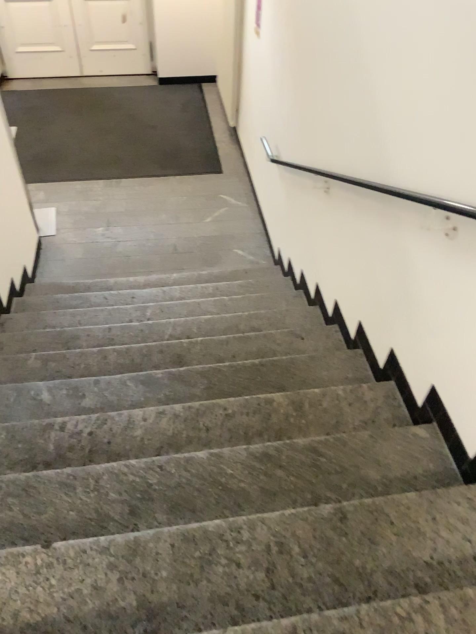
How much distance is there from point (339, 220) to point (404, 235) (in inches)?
26.5

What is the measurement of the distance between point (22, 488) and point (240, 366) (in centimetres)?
115

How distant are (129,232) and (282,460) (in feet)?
10.6

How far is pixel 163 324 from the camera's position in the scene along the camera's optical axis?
3.07 m

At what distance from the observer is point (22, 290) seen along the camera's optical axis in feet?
12.5

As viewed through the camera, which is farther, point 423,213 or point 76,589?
point 423,213

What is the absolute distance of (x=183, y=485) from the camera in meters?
1.69

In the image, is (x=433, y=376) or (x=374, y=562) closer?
(x=374, y=562)

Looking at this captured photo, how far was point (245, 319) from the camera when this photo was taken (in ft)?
10.2

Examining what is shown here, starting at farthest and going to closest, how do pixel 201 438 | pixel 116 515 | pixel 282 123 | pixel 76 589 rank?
pixel 282 123
pixel 201 438
pixel 116 515
pixel 76 589

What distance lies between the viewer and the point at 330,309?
9.39 ft

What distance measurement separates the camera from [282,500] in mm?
1642

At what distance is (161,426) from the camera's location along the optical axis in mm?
2045

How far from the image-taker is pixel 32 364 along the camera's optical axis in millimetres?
2590

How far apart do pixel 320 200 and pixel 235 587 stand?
6.72 feet

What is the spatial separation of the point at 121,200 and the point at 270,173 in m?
1.65

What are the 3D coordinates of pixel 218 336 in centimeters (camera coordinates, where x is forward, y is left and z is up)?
(288, 10, -15)

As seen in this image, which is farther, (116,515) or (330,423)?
(330,423)

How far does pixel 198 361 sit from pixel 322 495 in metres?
1.08

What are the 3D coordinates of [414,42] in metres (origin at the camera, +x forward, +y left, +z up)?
(1.75, -0.59, 0.89)

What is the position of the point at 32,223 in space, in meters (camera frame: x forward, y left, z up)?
(4.27, 1.66, 0.71)

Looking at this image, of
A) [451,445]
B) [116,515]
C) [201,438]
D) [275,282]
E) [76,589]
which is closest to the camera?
[76,589]

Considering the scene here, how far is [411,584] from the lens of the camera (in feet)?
4.32
